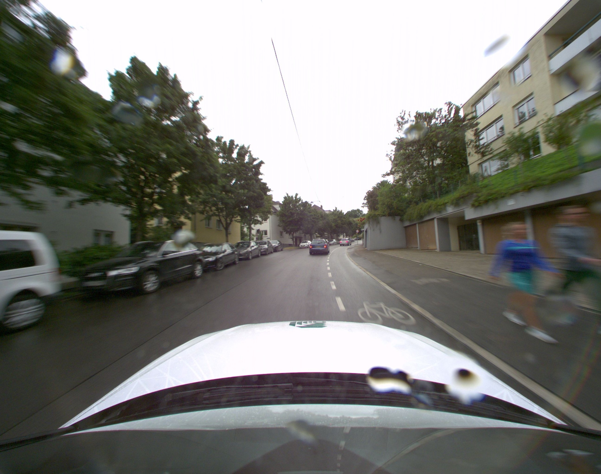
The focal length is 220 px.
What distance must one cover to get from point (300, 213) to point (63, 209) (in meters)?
34.3

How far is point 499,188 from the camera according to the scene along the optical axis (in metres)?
11.1

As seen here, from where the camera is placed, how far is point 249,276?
29.5ft

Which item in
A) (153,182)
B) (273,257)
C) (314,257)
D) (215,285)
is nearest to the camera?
(215,285)

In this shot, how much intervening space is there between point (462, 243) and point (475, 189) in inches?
218

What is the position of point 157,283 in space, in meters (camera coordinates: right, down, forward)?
(-4.58, 1.48, 6.97)

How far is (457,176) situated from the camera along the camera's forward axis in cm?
1842

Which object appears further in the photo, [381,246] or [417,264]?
[381,246]

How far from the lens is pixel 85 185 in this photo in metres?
7.11

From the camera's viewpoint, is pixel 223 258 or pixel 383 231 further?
pixel 383 231

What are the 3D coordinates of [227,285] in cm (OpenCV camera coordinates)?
(-249, 158, 727)

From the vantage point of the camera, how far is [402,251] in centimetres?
1798

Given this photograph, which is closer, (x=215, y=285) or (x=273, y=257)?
(x=215, y=285)

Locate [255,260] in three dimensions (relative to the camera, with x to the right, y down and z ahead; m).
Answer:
(-3.58, 1.78, 16.30)

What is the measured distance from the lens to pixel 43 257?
4.51 meters

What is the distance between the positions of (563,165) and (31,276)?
1750 centimetres

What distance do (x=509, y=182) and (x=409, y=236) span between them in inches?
407

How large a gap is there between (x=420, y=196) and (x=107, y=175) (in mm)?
24875

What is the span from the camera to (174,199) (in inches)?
458

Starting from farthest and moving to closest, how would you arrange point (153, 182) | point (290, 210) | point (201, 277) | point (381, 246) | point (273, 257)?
1. point (290, 210)
2. point (381, 246)
3. point (273, 257)
4. point (153, 182)
5. point (201, 277)

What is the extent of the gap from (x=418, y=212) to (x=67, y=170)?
20.6 metres

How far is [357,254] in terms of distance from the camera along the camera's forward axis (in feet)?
59.3

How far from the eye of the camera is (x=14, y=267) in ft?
12.9
